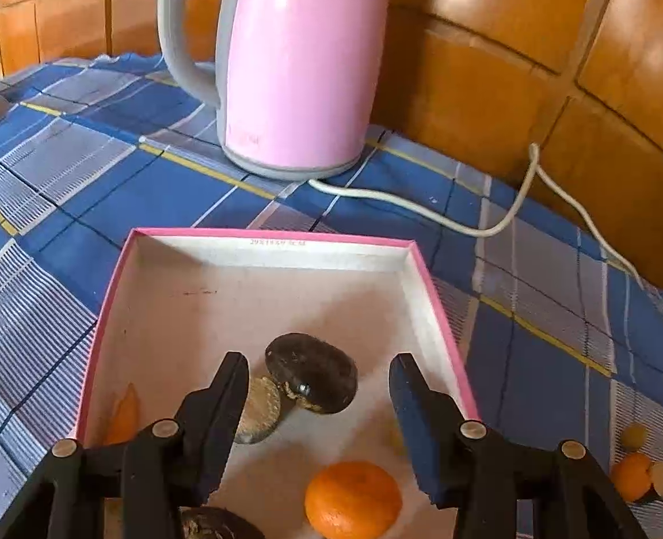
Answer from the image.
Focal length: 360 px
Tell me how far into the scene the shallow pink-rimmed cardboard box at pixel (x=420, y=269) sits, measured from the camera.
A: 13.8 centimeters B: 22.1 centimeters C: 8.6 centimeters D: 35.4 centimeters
B
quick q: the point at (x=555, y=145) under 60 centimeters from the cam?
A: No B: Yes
B
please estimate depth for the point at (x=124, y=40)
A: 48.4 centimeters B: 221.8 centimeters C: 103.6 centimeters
A
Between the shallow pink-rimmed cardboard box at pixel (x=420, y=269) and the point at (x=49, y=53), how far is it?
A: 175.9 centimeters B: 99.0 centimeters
B
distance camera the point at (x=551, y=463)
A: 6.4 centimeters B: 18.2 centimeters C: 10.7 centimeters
A
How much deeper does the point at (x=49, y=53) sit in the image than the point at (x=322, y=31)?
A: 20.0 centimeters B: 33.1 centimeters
B
